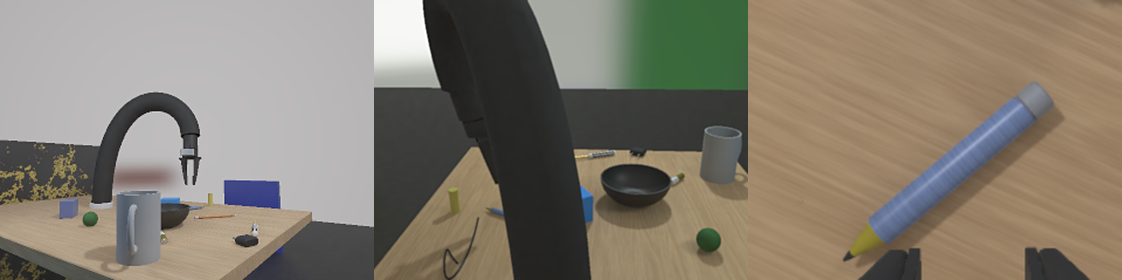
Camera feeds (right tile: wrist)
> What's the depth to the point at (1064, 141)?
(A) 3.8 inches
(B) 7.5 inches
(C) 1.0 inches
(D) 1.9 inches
B
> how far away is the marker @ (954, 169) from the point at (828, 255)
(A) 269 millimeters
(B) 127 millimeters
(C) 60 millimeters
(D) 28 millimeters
C
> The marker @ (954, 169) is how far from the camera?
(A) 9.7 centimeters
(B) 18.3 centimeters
B
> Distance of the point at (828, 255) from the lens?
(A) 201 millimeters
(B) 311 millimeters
A
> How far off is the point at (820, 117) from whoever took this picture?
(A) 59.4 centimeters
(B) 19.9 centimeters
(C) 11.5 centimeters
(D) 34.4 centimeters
B
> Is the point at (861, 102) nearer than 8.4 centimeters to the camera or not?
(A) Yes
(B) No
B
